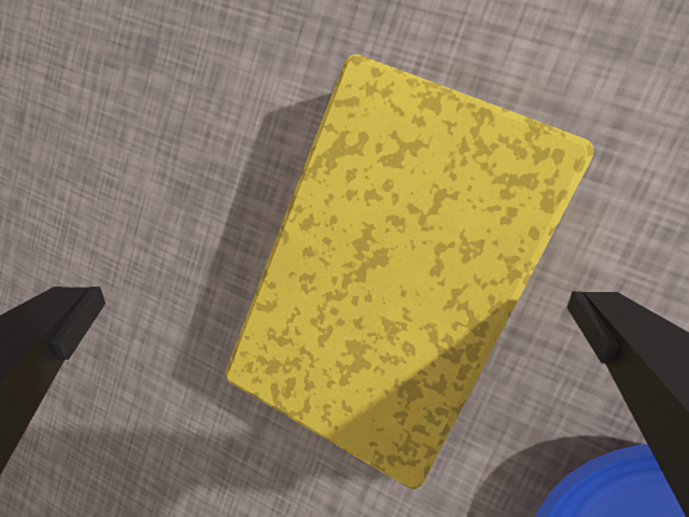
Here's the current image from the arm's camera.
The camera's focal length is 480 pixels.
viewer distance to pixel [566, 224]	14.2 cm
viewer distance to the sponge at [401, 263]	13.0 cm
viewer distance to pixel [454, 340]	12.7 cm
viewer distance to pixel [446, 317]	12.8 cm
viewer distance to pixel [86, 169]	19.3 cm
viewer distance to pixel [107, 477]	20.6 cm
